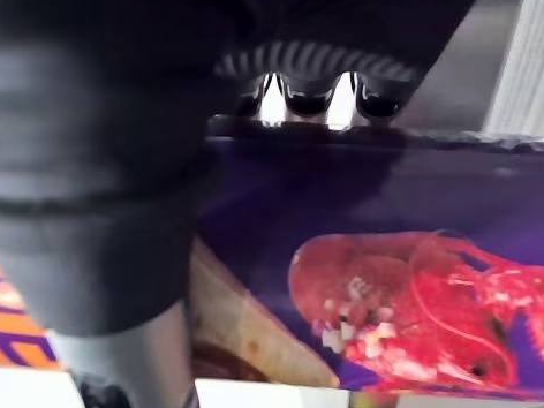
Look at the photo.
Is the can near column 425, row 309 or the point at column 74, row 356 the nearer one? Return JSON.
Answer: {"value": "point at column 74, row 356"}
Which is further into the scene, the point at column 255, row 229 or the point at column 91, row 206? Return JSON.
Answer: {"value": "point at column 255, row 229"}
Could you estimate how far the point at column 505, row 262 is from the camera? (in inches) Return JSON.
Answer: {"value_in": 3.4}
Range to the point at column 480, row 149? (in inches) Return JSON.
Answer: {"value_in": 3.3}
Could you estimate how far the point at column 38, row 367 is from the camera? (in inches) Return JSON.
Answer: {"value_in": 3.3}
